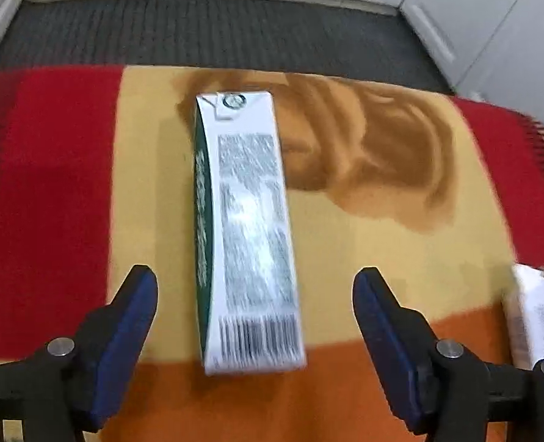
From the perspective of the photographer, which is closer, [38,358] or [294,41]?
[38,358]

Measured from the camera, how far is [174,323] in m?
0.164

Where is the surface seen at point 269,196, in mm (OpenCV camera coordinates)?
(-1, -9, 147)

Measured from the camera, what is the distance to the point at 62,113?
196mm

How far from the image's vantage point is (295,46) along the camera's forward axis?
1.060 meters

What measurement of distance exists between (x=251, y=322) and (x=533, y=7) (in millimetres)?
1061

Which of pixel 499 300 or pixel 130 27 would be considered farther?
pixel 130 27

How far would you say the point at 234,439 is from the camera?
0.482 ft

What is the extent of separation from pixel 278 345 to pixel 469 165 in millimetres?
208

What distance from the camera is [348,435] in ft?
0.515

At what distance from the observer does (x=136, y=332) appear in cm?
9.6

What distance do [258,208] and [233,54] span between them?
3.163ft

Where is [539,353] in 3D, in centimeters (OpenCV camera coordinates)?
(14.5, 7.6, 15.7)

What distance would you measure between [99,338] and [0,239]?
0.126 meters

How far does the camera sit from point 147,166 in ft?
0.639

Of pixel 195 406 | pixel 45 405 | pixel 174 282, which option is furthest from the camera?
pixel 174 282

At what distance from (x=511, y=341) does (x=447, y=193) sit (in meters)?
0.107

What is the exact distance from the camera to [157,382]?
151mm

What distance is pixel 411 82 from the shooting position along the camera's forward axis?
3.605ft

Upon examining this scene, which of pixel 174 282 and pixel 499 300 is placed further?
pixel 499 300

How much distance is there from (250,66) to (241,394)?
3.148 ft

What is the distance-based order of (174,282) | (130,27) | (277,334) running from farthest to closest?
1. (130,27)
2. (174,282)
3. (277,334)

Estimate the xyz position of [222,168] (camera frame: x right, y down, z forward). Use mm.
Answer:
(-20, -21, 148)
